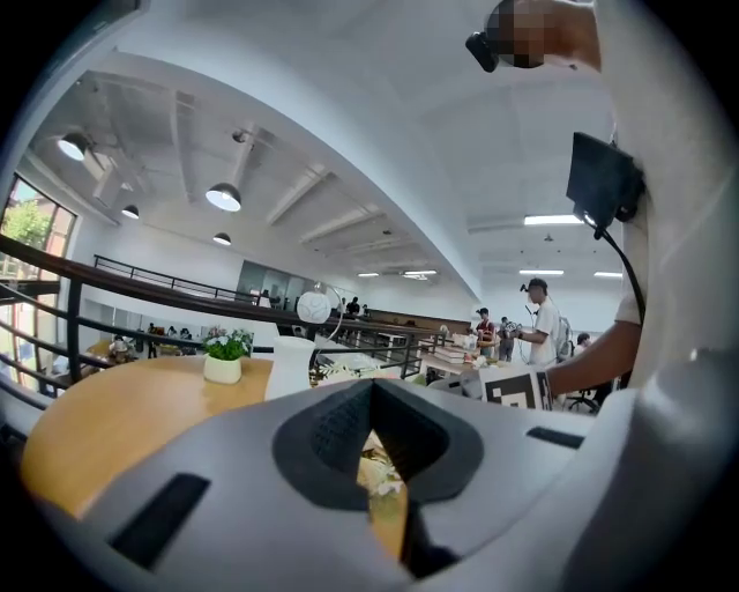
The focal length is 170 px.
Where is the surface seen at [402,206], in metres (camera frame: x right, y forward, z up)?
(0.326, 1.562, 0.857)

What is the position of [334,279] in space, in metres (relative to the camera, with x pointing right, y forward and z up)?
(-1.270, 6.378, 0.590)

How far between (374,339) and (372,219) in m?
2.85

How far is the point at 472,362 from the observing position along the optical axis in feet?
4.23

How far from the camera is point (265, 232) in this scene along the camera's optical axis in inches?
199.27

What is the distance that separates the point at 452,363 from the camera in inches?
52.82

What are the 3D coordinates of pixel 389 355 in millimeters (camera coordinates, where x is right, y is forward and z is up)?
(453, 3611, -1297)

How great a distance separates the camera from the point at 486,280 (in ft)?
16.36

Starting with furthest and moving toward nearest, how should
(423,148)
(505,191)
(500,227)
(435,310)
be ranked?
1. (435,310)
2. (500,227)
3. (505,191)
4. (423,148)

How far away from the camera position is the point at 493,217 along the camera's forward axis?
3020 mm

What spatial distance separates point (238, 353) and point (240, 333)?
61mm

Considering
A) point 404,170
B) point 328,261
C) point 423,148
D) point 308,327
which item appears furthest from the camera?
point 328,261

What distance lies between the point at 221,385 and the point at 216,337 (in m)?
0.14

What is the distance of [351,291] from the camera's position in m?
6.27

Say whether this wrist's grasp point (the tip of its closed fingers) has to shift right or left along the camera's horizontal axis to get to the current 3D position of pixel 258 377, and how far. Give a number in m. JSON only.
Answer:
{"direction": "left", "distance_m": 0.392}

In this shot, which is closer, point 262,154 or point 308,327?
point 308,327

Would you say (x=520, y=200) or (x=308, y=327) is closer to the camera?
(x=308, y=327)

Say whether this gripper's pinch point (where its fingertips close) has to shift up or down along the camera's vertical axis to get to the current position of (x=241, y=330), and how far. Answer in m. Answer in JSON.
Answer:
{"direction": "down", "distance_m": 0.058}

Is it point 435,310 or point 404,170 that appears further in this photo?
point 435,310

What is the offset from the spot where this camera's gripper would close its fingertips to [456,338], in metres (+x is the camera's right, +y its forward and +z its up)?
(1.805, 3.207, -0.834)

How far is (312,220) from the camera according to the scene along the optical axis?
15.415 feet

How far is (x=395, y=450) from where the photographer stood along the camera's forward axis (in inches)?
2.87

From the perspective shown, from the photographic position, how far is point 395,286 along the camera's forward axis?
6.24 m

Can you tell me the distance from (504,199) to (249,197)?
5.78 meters

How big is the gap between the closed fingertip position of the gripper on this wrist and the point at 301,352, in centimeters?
19.0

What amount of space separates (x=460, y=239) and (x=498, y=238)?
1.40 metres

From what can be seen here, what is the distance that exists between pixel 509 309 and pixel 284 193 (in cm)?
695.7
